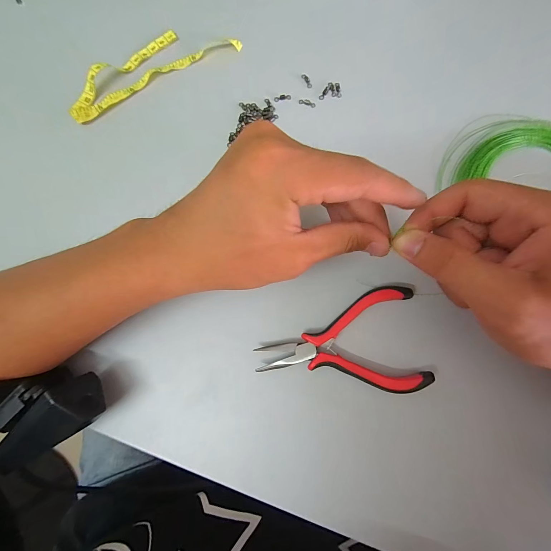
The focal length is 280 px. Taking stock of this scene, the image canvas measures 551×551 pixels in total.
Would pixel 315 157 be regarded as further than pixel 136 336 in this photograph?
No

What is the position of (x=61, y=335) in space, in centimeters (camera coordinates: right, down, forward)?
(-12.0, 3.3, 15.8)

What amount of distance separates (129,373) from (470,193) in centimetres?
25.0

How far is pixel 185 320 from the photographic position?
22.0cm

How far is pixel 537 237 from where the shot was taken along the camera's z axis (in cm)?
13.8

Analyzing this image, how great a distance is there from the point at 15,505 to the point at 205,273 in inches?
9.44

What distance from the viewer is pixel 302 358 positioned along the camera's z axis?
0.20 m

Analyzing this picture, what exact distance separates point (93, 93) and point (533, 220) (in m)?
0.34

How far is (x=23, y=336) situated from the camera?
0.15 metres

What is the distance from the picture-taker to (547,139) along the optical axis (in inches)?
9.25

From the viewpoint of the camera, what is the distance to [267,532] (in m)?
0.28

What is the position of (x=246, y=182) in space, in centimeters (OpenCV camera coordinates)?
(-1.3, -4.1, 12.4)

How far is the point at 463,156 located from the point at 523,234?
0.12 meters

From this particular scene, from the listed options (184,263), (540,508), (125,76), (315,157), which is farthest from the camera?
(125,76)

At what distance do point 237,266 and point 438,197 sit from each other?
121 mm

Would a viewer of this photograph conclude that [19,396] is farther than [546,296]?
Yes

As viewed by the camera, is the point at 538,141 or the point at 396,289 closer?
the point at 396,289

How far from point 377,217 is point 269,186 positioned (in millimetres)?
77

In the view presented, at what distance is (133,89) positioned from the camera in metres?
0.25

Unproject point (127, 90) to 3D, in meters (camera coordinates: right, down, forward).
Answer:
(-0.131, -0.164, 0.252)

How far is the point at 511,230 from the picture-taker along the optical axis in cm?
14.8

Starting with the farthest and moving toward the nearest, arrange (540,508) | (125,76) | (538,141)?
(125,76), (538,141), (540,508)

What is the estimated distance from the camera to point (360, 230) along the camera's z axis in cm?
16.5
